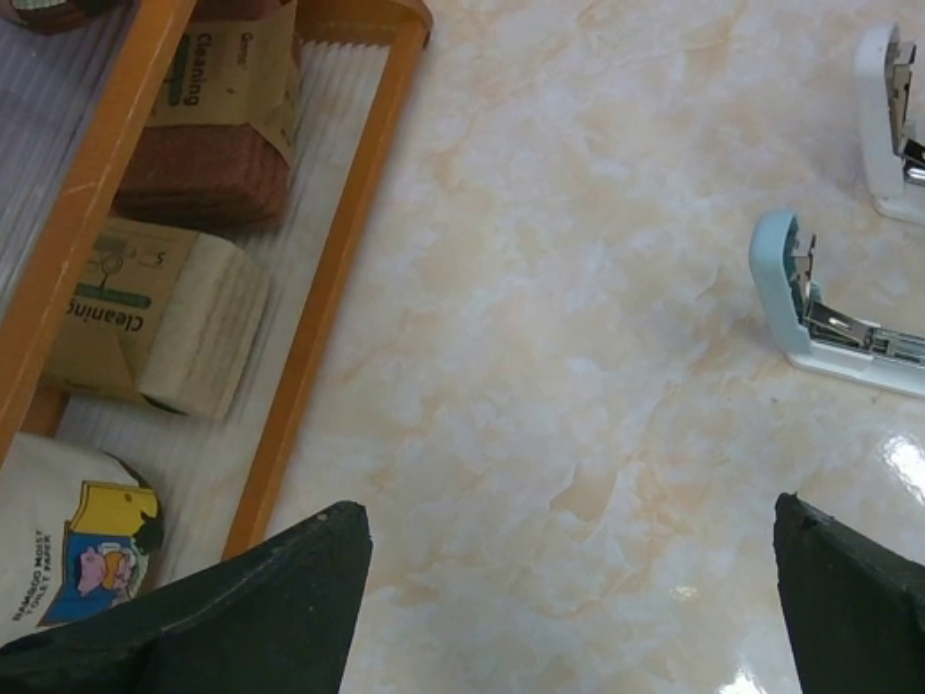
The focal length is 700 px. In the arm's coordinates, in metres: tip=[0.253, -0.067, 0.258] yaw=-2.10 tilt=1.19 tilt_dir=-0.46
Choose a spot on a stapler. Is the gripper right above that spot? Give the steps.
Stapler: pixel (820, 338)
Going straight down, the gripper lands at: (646, 601)
Offset right in the picture: about 0.099 m
Offset up in the picture: about 0.131 m
Picture right, in the arm's axes = (cos(yaw), sin(yaw)) = (cos(-2.10), sin(-2.10)) = (-0.505, -0.863)
Picture up, in the arm's axes = (-sin(yaw), cos(yaw)) = (0.863, -0.505)
Move = offset right * picture right + offset up * picture up = 0.099 * (-0.505, -0.863) + 0.131 * (0.863, -0.505) = (0.063, -0.152) m
New position = tip + move = (0.253, -0.067) + (0.063, -0.152) = (0.316, -0.219) m
Length of the move = sqrt(0.063^2 + (-0.152)^2) = 0.165 m
Lined up (within 0.02 m)? 0.165 >= 0.02, so no
